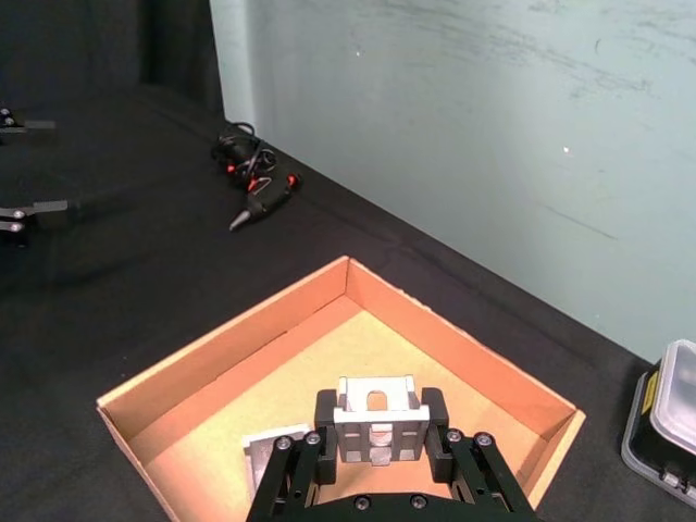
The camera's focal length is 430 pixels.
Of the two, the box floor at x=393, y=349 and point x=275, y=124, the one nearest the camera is the box floor at x=393, y=349.
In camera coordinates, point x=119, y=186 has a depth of 47.0 cm.
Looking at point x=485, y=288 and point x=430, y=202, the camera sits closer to point x=485, y=288.
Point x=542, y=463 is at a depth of 24.8 cm.
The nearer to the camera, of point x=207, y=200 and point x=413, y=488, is point x=413, y=488.
